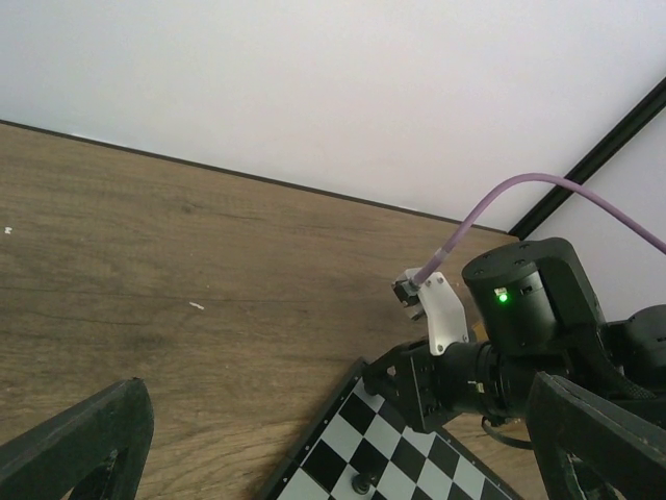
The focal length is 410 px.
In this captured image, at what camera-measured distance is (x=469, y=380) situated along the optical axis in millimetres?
308

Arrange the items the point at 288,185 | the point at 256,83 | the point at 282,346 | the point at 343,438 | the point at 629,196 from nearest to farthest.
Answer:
the point at 343,438 → the point at 282,346 → the point at 256,83 → the point at 288,185 → the point at 629,196

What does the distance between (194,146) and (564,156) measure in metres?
0.717

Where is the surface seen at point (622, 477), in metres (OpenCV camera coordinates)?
(0.046, 0.036, 0.065)

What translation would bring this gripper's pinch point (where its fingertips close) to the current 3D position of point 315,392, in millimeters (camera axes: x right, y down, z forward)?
(-22, 104, 314)

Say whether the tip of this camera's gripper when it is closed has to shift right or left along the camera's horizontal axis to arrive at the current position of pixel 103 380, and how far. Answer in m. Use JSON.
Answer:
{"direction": "left", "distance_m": 0.188}

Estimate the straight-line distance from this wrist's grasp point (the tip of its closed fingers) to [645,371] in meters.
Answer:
0.228

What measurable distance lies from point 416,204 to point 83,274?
1.962 feet

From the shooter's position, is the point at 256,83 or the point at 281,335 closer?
the point at 281,335

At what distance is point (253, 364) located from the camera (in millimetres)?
398

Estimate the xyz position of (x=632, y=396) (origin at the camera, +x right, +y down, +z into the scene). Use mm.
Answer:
(174, 84, 238)

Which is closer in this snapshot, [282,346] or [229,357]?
[229,357]

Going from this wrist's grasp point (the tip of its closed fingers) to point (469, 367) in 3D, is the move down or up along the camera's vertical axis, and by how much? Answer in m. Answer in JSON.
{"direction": "down", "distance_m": 0.052}

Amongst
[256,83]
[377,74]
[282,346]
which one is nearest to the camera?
[282,346]

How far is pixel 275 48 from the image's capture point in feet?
1.690

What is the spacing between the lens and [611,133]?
0.811m

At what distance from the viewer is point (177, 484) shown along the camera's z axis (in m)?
0.299

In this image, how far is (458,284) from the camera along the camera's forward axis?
2.208 feet

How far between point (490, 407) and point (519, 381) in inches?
1.37

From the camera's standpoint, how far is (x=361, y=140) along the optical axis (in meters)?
0.659

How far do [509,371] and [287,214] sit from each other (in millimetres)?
387

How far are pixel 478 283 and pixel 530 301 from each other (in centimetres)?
3.3

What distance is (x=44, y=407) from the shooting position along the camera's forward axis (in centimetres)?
29.3

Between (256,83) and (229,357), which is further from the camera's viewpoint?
(256,83)

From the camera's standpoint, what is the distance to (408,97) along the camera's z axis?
2.050ft

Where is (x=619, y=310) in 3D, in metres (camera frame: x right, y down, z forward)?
(0.544, 0.110, 0.776)

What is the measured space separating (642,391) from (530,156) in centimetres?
66.2
